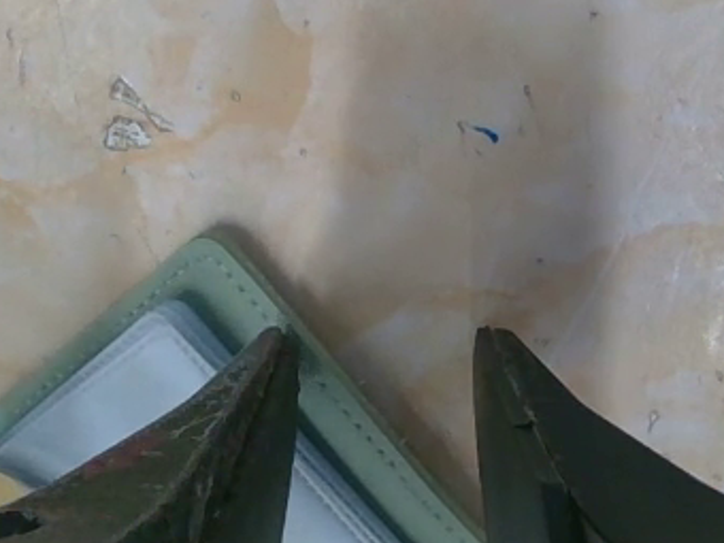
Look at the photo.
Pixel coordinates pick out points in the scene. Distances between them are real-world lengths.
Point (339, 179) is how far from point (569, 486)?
7.6 cm

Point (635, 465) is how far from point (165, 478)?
4.5 cm

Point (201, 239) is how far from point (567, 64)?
6.6 cm

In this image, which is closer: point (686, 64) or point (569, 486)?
Point (569, 486) is in front.

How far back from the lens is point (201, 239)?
I'd say 15.5 cm.

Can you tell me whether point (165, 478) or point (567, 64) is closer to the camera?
Point (165, 478), it seems.

